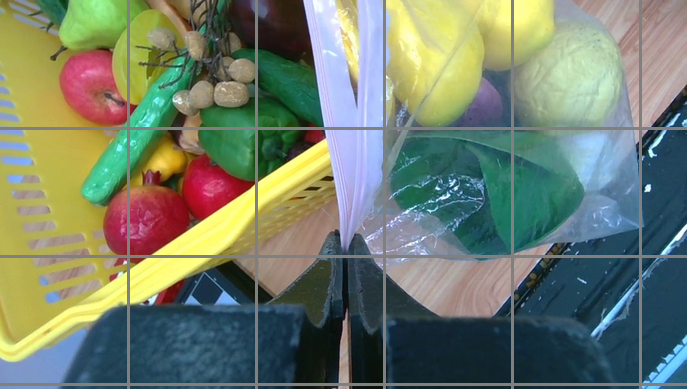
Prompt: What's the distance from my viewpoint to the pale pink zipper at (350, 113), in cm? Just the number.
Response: 14.4

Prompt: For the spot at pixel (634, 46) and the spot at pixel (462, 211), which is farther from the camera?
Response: spot at pixel (634, 46)

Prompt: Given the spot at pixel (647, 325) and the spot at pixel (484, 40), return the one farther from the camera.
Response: spot at pixel (647, 325)

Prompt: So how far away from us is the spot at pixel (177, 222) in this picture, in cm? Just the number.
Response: 32.1

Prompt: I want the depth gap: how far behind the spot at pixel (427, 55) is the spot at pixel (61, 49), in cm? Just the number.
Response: 17.6

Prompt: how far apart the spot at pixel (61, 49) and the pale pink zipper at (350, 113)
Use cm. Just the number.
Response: 38.9

